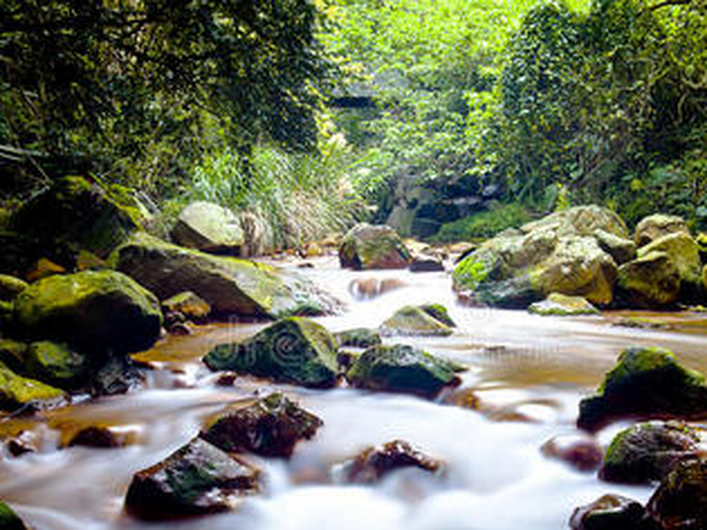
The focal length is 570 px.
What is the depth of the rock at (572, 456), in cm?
324.2
